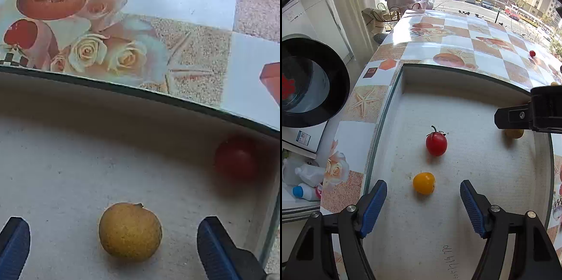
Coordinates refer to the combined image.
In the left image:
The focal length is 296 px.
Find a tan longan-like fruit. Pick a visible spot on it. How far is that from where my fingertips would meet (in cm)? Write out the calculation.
Where the fingertips would meet: pixel (114, 228), depth: about 12.9 cm
Tan longan-like fruit: pixel (130, 231), depth: about 12.3 cm
Forward = object depth - fingertip depth = 12.3 - 12.9 = -0.6 cm
Right of the fingertips: about 0.6 cm
Down from the fingertips: about 0.0 cm
Total distance = sqrt(forward^2 + right^2 + down^2) = sqrt((-0.6)^2 + 0.6^2 + 0.0^2) = 0.8 cm
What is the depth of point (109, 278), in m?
0.14
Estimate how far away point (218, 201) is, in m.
0.13
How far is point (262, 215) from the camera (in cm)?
11.1
